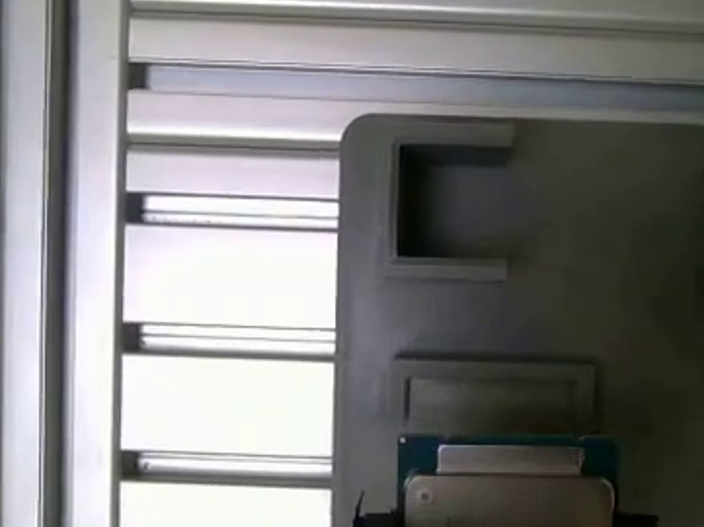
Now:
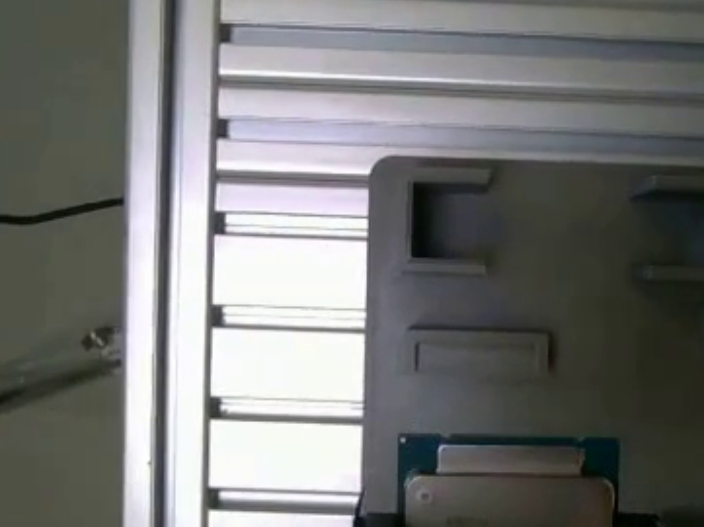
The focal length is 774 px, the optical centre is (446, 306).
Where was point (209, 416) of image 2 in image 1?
[120, 477]
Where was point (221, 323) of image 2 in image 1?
[138, 347]
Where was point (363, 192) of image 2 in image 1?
[332, 165]
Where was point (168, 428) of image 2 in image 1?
[66, 492]
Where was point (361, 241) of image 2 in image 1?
[330, 233]
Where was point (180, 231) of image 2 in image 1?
[79, 222]
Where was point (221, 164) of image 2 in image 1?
[135, 127]
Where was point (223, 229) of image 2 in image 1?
[139, 217]
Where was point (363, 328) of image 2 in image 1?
[332, 355]
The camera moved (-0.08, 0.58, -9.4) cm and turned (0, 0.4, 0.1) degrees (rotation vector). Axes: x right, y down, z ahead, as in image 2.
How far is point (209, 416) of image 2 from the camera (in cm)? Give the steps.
Same point in image 1: (120, 477)
Lens distortion: small
With the camera's turn undone = (120, 477) rotated by (0, -0.4, -0.1) degrees = (114, 478)
Shift in x = 114 - 209 = -95 px
Pixels from centre = 114 - 446 = -332 px
Depth = (focal length * move right - pixels from centre * move ahead) / shift = (774 * (-0.08) - (-332) * (-9.4)) / (-95) = (-61.92 - 3120.8) / (-95) = -3182.72 / (-95) = 33.5 cm
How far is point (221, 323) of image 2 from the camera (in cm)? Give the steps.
Same point in image 1: (138, 347)
Lens distortion: small
With the camera's turn undone = (138, 347) rotated by (0, -0.4, -0.1) degrees = (132, 348)
Shift in x = 132 - 221 = -89 px
Pixels from centre = 132 - 446 = -314 px
Depth = (focal length * move right - pixels from centre * move ahead) / shift = (774 * (-0.08) - (-314) * (-9.4)) / (-89) = (-61.92 - 2951.6) / (-89) = -3013.52 / (-89) = 33.9 cm
